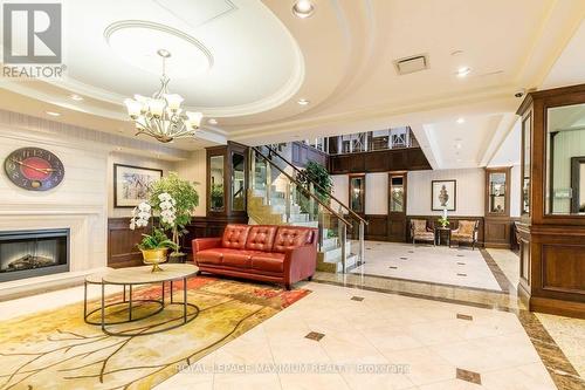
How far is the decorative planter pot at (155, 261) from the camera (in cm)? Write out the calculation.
Edge pixels: (140, 250), (167, 250)
Real size ~ 31.8 cm
Size in the image = 167 - 140 = 27 px
Focal length ~ 290 px
Depth = focal length * real size / size in the image = 290 * 31.8 / 27 = 341.6 cm
